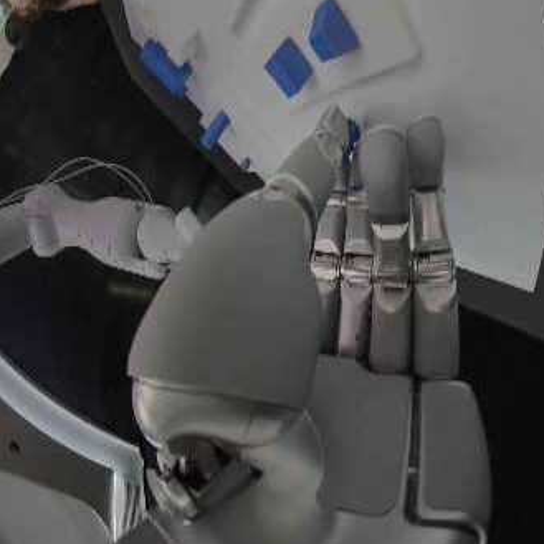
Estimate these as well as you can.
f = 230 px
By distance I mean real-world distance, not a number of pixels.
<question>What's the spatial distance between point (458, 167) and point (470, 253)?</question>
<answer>approx. 3.0 in</answer>
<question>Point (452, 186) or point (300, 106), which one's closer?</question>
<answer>point (452, 186)</answer>
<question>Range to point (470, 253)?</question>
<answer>approx. 5.1 in</answer>
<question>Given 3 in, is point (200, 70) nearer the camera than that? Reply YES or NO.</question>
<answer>NO</answer>
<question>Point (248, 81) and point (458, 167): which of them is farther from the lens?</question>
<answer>point (248, 81)</answer>
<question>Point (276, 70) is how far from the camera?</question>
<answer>approx. 3.7 in</answer>
